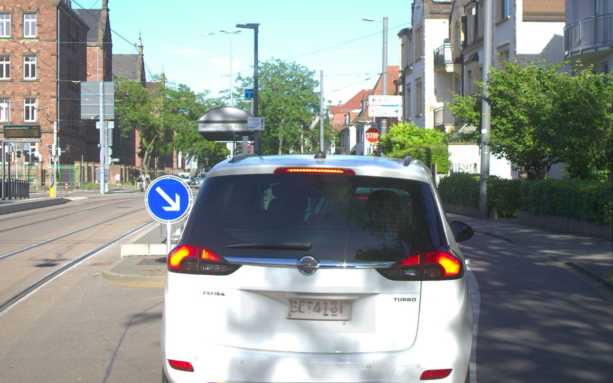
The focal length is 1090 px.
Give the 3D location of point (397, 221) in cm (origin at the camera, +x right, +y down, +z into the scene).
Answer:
(50, 18, 589)

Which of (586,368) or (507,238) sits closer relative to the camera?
(586,368)

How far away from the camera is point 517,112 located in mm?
34732

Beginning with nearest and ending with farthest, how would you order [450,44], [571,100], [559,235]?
[559,235]
[571,100]
[450,44]

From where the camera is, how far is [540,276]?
663 inches

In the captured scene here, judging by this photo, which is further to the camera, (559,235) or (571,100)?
(571,100)

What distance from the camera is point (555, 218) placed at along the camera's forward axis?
28457mm

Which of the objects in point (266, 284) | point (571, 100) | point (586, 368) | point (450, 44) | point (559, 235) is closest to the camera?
point (266, 284)

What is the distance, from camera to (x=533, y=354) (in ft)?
31.9

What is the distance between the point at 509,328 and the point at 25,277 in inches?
298

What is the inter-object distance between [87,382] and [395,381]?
2.98 metres

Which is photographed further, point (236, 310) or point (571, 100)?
point (571, 100)

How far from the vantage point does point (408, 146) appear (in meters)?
56.7

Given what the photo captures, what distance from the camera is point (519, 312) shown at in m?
12.5

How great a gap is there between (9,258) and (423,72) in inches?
2132

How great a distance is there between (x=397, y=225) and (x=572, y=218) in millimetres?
22010

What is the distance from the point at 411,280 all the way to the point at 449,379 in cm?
56

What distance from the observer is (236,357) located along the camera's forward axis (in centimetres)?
590

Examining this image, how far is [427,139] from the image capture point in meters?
56.8

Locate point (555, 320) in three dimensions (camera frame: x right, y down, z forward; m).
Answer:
(2.73, 1.44, 11.93)

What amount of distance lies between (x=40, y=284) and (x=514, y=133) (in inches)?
889

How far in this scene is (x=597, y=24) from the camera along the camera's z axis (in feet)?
126

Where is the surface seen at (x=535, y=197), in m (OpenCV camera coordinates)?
(6.40, 0.26, 30.29)
